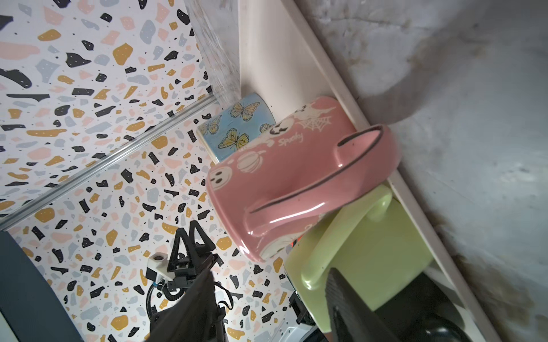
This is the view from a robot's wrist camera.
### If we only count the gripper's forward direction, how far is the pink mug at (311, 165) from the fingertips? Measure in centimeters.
Roughly 5.2 cm.

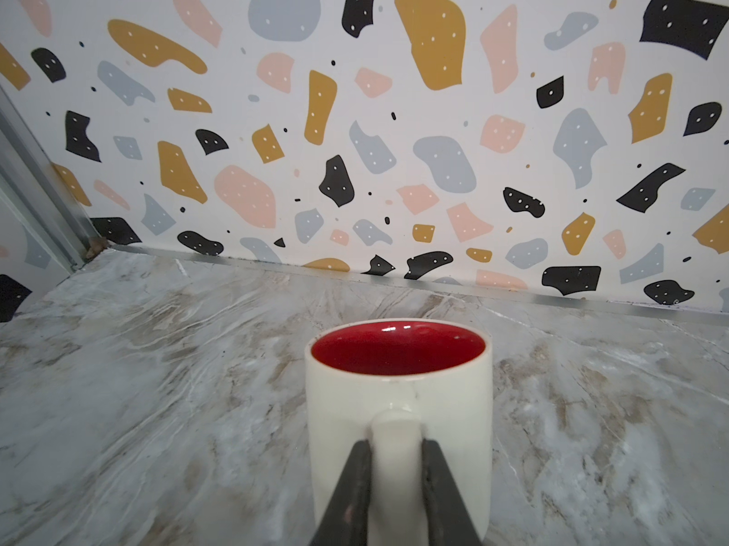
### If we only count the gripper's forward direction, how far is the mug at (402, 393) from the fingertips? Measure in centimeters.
Roughly 0.8 cm.

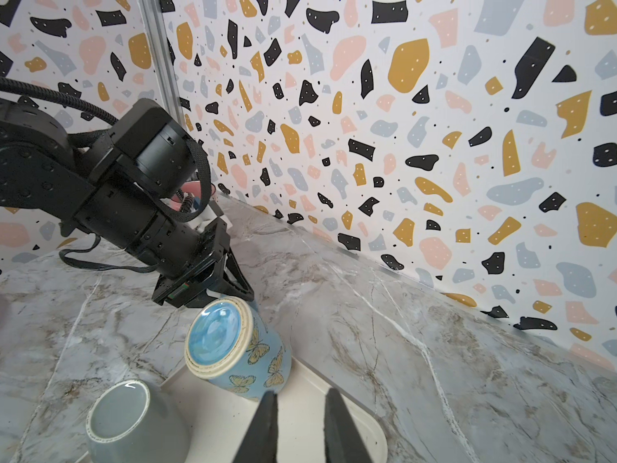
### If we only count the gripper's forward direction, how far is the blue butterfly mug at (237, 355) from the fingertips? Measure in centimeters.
Roughly 13.1 cm.

